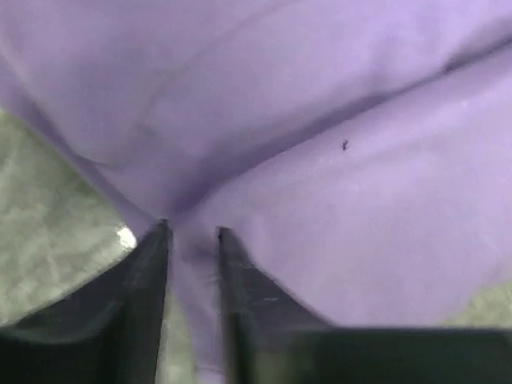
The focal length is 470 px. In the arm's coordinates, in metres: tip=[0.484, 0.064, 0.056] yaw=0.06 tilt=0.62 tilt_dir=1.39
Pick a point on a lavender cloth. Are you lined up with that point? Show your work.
Lavender cloth: pixel (348, 78)
Going straight down, the gripper lands at: (182, 202)
Offset right in the picture ≈ 0.065 m
Offset up in the picture ≈ 0.046 m
Picture right, in the arm's axes = (cos(yaw), sin(yaw)) = (cos(0.06), sin(0.06)) = (0.998, 0.060)
Picture up, in the arm's axes = (-sin(yaw), cos(yaw)) = (-0.060, 0.998)
Move = offset right * picture right + offset up * picture up = 0.065 * (0.998, 0.060) + 0.046 * (-0.060, 0.998) = (0.062, 0.050) m
Goal = tip + move = (0.484, 0.064) + (0.062, 0.050) = (0.546, 0.114) m
Distance to move = sqrt(0.062^2 + 0.050^2) = 0.080 m
Lined up (within 0.02 m)? 0.080 >= 0.02, so no
